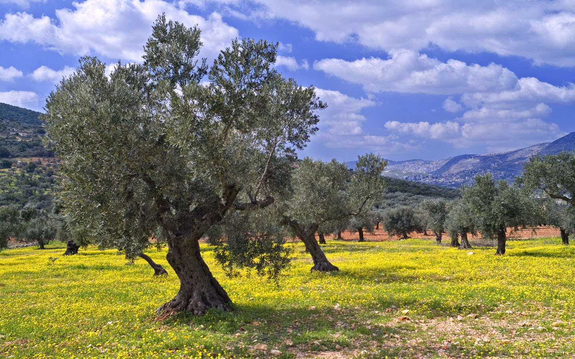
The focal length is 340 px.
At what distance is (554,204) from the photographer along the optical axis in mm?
45812

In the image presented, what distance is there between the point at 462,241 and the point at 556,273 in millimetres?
23498

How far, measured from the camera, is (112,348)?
1052 cm

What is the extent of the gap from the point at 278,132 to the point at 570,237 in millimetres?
72142

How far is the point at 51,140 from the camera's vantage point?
1179 centimetres

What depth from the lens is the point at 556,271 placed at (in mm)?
21516

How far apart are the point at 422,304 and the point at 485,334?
4.17m

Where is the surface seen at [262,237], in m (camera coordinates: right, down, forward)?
(-1.13, 2.59, 15.22)

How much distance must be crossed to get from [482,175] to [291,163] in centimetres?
2751

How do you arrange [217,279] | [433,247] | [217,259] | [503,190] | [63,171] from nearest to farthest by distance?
[63,171] → [217,259] → [217,279] → [503,190] → [433,247]

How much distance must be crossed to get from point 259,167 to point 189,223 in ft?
12.1

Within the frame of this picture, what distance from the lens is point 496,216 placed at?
32.3 m

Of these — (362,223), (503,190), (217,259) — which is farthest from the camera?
(362,223)

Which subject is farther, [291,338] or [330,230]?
[330,230]

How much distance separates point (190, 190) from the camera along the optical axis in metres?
12.5

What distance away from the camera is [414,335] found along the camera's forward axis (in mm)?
11188

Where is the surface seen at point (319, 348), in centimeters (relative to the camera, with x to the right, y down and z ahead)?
(97, 512, 1033)

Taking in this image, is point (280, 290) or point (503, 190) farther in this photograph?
point (503, 190)

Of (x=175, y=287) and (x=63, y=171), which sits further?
(x=175, y=287)

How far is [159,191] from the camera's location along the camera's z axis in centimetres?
1194

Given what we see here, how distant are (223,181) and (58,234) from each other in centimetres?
5948

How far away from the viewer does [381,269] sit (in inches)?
1037

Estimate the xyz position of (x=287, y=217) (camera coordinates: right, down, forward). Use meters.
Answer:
(0.01, 2.69, 23.83)
